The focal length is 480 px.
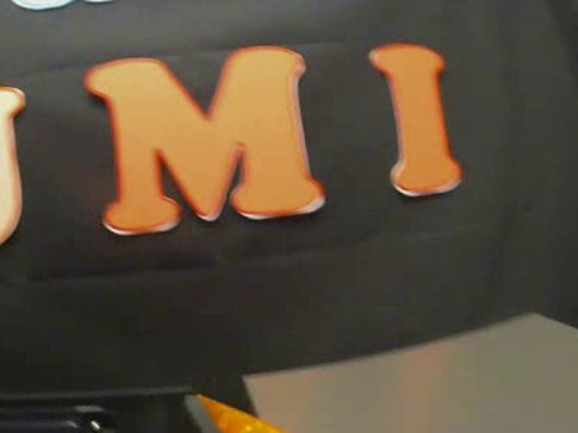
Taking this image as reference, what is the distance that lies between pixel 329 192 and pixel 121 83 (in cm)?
42.3

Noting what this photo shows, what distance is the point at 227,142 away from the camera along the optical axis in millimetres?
809

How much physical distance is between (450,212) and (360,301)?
28.3cm

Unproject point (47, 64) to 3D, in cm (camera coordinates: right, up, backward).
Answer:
(-40.3, 31.9, -73.9)

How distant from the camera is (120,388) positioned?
75.1 centimetres

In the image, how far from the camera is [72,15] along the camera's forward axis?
0.769 meters

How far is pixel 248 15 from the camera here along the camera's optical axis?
86.0 cm

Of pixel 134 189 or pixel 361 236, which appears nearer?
pixel 134 189

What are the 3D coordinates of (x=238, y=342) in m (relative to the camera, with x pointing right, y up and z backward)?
(-0.077, -0.246, -0.812)

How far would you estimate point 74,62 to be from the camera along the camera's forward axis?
2.470ft

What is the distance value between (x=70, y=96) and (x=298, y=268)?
522 millimetres

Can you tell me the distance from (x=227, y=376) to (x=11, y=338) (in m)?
0.388

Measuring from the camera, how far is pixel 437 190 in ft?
3.148

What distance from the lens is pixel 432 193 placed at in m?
0.955

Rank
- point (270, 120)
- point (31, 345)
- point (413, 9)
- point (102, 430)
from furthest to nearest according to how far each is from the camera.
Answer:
point (413, 9) → point (270, 120) → point (31, 345) → point (102, 430)

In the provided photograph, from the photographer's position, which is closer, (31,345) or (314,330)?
(31,345)

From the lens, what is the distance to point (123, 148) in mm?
755
